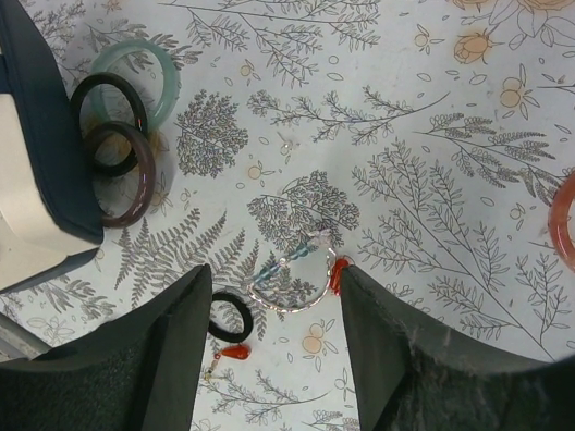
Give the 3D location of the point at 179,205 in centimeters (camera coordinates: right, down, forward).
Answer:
(-7.9, -0.8, 31.1)

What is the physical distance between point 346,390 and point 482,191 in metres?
0.150

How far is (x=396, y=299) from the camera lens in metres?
0.108

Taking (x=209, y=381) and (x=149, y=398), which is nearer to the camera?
(x=149, y=398)

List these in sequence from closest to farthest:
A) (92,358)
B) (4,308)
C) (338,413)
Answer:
(92,358), (338,413), (4,308)

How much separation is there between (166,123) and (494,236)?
0.236m

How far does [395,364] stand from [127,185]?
0.933 feet

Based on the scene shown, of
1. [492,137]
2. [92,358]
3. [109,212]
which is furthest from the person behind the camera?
[109,212]

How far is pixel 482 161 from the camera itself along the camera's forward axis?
25.4 centimetres

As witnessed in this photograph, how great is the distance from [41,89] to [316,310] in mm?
217

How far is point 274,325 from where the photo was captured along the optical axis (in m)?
0.288

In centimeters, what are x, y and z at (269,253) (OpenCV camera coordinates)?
(-1.2, 2.6, 29.0)

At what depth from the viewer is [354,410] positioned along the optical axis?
271mm

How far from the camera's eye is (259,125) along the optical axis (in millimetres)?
294

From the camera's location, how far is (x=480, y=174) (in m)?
0.254

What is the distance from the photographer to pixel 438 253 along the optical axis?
0.851 ft

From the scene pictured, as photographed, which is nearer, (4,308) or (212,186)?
(212,186)

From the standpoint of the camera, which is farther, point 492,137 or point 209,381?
point 209,381

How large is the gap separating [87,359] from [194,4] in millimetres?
304

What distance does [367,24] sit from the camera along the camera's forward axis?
0.903 feet

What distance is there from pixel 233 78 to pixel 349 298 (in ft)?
0.704

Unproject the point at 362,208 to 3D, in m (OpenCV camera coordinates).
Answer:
(0.047, -0.004, 0.273)

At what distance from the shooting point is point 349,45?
27.8 cm
